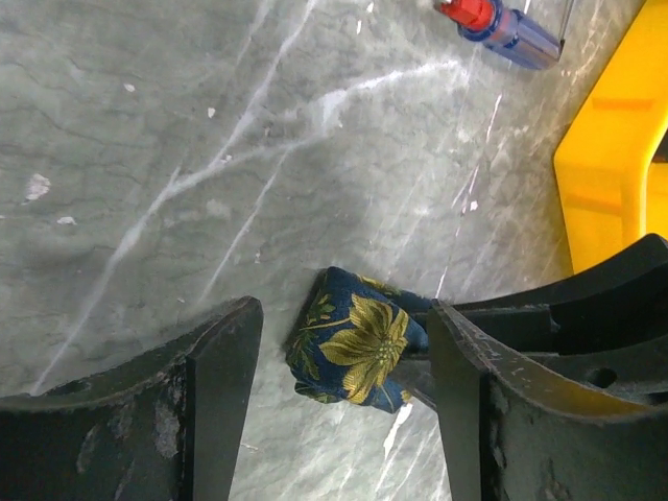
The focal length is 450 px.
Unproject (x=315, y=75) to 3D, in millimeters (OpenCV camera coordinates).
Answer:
(-6, -60, 157)

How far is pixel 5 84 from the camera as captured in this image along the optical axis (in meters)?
0.102

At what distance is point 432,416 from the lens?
0.926 ft

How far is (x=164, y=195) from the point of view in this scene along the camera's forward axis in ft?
0.433

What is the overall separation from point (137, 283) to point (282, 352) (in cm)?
6.6

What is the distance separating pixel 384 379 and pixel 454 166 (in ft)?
0.381

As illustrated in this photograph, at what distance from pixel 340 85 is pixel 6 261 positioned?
11.6cm

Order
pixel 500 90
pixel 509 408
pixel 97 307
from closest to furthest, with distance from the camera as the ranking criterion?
pixel 509 408, pixel 97 307, pixel 500 90

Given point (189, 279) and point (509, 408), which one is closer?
point (509, 408)

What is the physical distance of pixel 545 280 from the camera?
0.359 m

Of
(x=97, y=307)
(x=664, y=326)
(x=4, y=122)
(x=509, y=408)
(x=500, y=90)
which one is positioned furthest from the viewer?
(x=500, y=90)

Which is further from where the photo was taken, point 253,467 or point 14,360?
point 253,467

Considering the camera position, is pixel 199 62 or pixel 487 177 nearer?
pixel 199 62

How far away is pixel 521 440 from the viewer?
0.062 meters

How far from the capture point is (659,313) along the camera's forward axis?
6.84 inches

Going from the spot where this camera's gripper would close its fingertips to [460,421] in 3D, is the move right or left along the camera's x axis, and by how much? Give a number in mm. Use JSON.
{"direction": "right", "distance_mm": 25}

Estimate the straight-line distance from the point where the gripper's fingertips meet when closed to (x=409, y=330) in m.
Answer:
0.042

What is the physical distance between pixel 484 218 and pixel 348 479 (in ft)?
0.540

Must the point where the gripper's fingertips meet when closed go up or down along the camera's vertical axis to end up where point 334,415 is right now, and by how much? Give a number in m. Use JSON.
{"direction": "down", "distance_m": 0.060}

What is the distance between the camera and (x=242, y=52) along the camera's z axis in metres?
0.137

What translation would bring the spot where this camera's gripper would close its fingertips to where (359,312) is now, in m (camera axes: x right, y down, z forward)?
(0.007, 0.004, 0.016)

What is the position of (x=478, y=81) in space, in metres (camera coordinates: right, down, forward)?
(0.073, -0.085, 0.224)

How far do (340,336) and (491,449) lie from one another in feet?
0.292

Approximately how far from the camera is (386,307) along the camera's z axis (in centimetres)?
17.1

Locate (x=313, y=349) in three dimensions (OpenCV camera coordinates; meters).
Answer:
(-0.007, 0.035, 0.162)

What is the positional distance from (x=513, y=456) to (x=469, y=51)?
198 millimetres

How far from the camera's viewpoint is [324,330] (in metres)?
0.163
